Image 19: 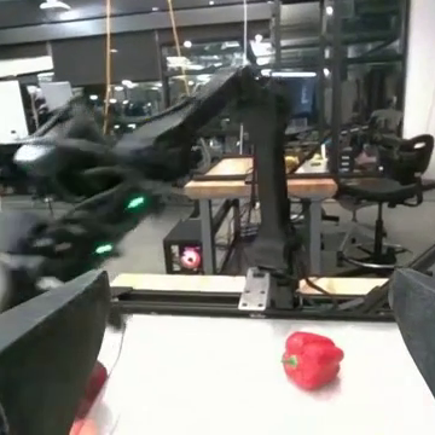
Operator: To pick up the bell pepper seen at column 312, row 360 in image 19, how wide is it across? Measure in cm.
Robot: around 7.6 centimeters
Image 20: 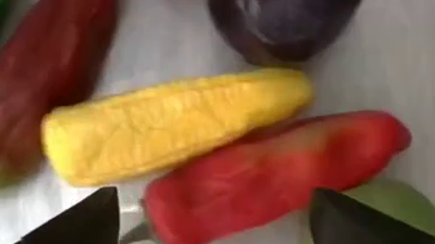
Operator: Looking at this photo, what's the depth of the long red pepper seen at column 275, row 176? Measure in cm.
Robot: around 16.1 centimeters
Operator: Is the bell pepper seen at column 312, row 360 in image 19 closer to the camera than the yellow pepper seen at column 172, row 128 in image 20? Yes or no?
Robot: no
